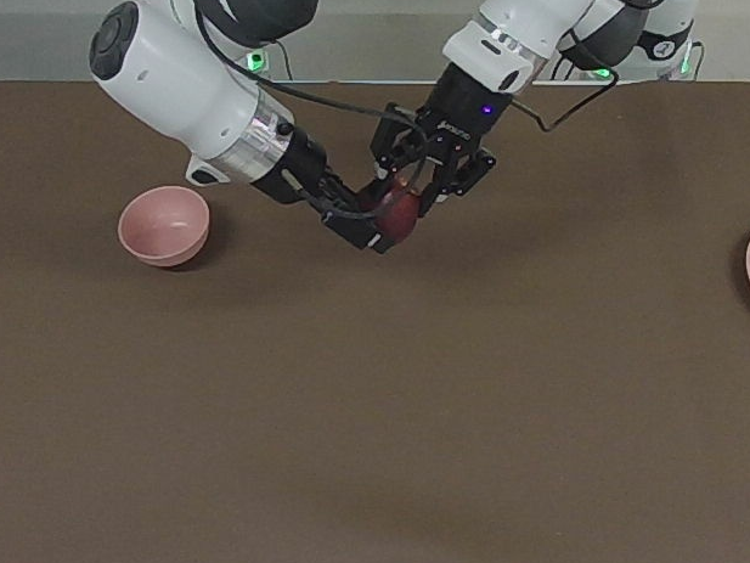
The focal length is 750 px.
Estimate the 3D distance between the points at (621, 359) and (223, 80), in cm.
60.6
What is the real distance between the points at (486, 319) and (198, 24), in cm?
53.1
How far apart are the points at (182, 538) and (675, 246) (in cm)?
73.7
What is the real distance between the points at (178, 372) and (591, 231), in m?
0.59
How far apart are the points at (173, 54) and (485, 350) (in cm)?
54.6
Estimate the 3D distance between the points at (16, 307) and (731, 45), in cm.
183.6
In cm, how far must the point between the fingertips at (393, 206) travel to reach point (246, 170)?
18.9
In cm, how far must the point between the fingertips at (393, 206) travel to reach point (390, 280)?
21.8
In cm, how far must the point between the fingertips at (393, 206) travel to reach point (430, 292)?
22.3
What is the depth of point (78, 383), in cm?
92.2
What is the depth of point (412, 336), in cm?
97.0
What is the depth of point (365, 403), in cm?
91.5
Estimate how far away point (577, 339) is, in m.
0.97
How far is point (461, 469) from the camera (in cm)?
86.9
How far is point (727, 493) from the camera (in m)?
0.85
